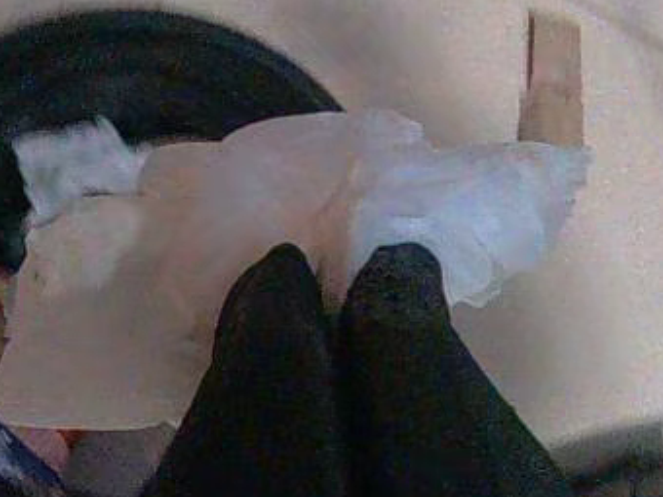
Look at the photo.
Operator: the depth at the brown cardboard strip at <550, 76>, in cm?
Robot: Its depth is about 75.2 cm.
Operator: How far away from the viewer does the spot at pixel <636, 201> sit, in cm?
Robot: I'd estimate 75.2 cm.
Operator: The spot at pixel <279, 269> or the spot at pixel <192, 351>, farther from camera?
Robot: The spot at pixel <192, 351>.
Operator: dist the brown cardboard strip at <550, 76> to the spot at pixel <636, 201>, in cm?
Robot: Roughly 13.9 cm.
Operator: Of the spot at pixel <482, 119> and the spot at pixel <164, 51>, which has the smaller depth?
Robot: Pretty sure it's the spot at pixel <164, 51>.
